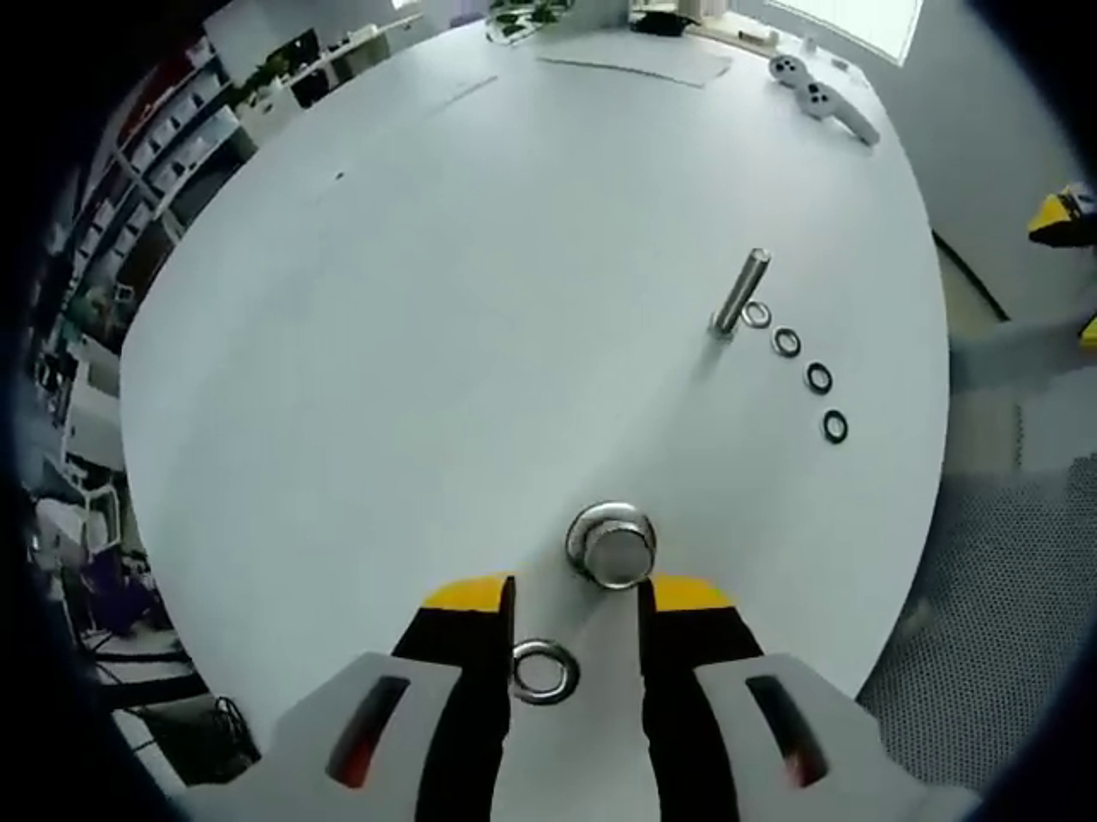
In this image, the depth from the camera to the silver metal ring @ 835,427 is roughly 6 inches.
